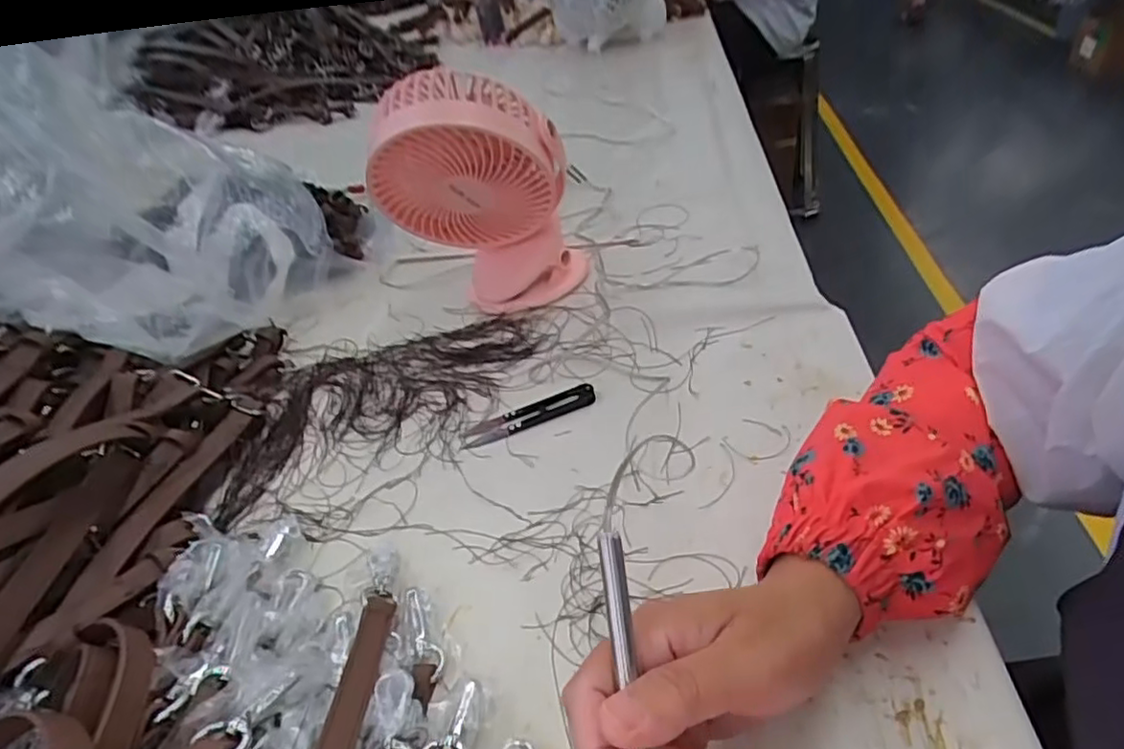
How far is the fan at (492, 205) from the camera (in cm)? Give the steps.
Edges: (388, 90), (583, 281)
Actual size ≈ 22.0 cm
Size in the image = √((583 − 388)² + (281 − 90)²) = 273 px
Focal length ≈ 650 px
Depth = focal length × actual size / size in the image = 650 × 22.0 / 273 = 52.4 cm
